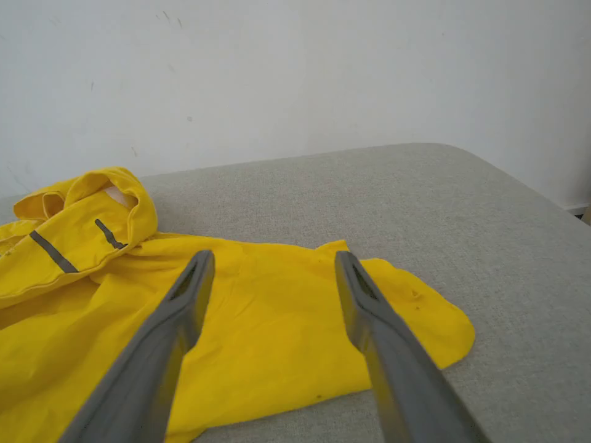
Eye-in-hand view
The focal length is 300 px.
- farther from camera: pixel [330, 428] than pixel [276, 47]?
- nope
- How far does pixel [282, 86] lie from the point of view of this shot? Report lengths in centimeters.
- 52.3 cm
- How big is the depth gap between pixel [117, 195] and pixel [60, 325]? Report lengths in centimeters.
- 6.0 cm
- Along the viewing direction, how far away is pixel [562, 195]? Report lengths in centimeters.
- 72.3 cm
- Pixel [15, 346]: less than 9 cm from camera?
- nope
